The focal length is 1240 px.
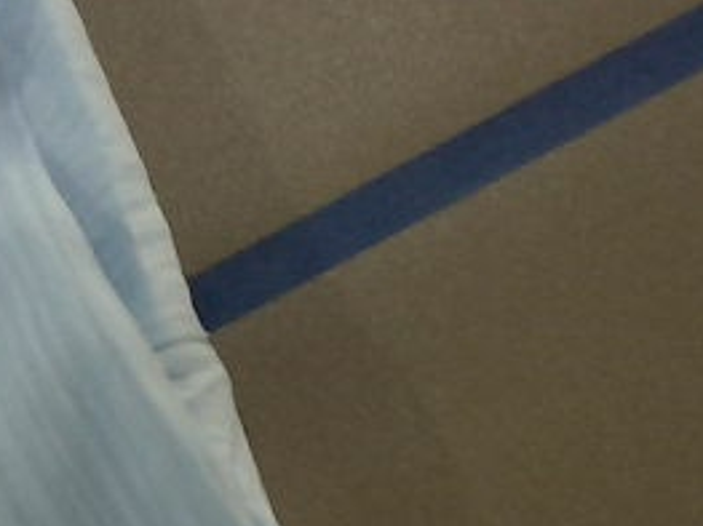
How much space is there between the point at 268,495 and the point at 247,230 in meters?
0.044

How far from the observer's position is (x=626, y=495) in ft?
0.593

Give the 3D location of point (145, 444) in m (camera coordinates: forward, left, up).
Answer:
(0.183, 0.031, -0.027)

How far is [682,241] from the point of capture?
193 mm

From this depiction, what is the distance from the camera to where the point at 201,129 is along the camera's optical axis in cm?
20.9

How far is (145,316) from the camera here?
7.51 inches

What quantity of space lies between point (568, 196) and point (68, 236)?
7.9cm

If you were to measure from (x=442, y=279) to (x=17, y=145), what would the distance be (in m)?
0.072

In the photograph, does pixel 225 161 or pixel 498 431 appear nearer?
pixel 498 431

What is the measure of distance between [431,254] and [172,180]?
1.78 inches

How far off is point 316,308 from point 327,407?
0.016 metres

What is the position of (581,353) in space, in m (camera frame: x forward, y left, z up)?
(0.189, -0.035, -0.014)

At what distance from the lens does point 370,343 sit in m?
0.193

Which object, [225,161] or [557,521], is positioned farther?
[225,161]

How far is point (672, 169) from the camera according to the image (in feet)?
0.648

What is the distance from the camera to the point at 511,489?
18.3 cm

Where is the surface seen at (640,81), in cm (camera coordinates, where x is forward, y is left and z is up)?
(20.3, -4.6, 2.9)

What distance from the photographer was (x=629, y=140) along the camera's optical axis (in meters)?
0.200

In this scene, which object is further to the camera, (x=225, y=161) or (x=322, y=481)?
(x=225, y=161)

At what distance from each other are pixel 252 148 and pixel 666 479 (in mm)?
85

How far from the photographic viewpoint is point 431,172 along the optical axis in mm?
202
